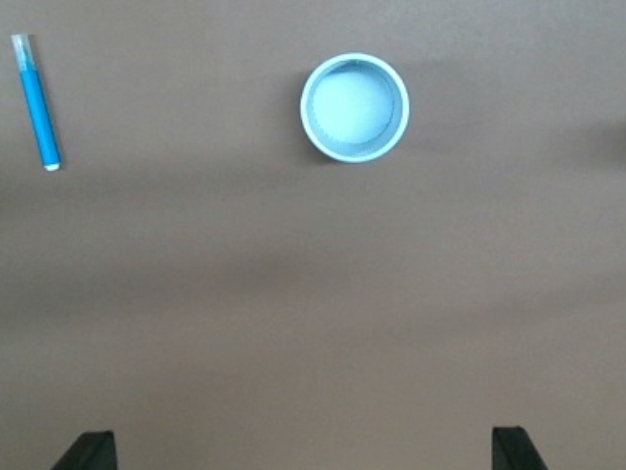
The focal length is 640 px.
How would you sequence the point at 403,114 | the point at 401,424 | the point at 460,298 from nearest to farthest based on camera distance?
the point at 403,114
the point at 460,298
the point at 401,424

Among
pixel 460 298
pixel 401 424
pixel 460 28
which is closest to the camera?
pixel 460 28

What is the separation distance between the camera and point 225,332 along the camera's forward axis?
68.8 cm

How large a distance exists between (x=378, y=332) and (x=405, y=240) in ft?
0.344

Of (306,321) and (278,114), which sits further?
(306,321)

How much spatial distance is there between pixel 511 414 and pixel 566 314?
128 mm

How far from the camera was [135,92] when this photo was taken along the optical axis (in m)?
0.626

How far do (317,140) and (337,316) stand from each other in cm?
21.5

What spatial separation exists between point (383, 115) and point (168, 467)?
1.510ft

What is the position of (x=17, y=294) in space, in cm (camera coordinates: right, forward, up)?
(-31.2, 69.0, -6.3)

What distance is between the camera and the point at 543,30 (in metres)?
0.586

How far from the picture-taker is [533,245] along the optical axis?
0.643m

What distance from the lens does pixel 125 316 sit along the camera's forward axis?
0.689 meters

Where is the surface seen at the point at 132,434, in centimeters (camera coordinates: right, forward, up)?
(-20.0, 72.8, -22.2)

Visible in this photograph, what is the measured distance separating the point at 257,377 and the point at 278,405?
40 mm

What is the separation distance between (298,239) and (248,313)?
0.097 m

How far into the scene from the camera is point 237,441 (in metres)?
0.723

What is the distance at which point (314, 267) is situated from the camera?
0.663m

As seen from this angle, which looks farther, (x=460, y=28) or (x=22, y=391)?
(x=22, y=391)

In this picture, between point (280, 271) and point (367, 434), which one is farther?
point (367, 434)

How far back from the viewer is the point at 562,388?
0.684 metres

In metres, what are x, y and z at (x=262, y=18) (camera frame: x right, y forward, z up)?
(-0.048, 0.600, 0.206)

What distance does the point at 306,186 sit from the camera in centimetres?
64.0
